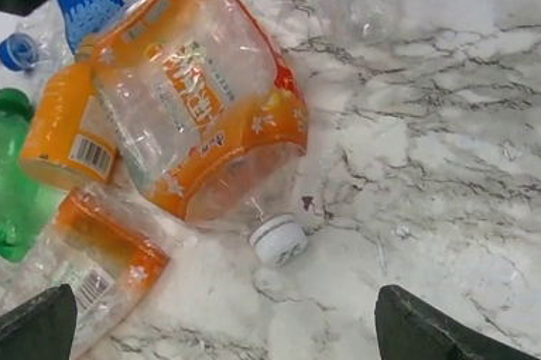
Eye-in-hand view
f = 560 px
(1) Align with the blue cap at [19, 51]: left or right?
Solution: Left
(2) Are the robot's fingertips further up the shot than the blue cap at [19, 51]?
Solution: No
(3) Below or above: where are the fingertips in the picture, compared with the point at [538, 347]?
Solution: Above
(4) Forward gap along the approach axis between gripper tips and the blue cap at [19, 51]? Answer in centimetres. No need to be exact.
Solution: 36 cm
